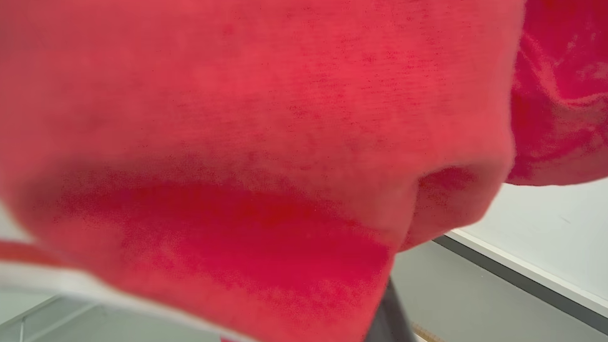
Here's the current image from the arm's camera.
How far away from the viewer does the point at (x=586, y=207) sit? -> 0.42 m
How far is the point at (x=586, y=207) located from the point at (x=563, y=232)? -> 0.05 m
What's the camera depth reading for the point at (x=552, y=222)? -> 0.46 m
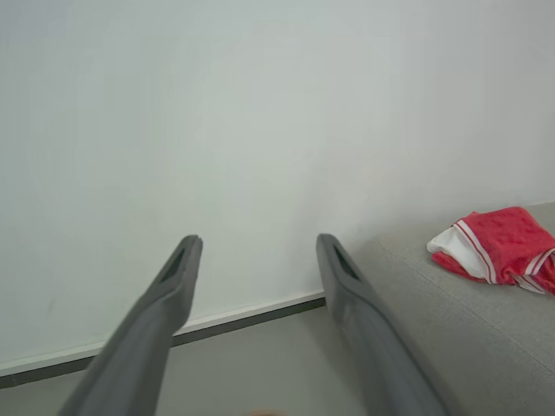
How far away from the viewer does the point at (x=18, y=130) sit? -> 0.37 m
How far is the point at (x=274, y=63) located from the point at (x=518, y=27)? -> 0.71 m
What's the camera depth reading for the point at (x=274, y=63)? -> 0.51 m
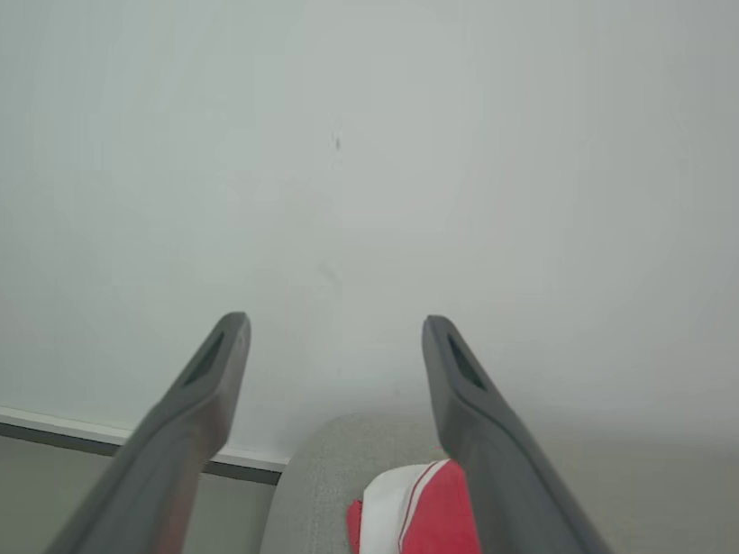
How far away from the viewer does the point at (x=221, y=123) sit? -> 0.46 m
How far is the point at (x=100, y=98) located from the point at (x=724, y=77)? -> 0.60 m
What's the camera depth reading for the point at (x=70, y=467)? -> 0.70 m
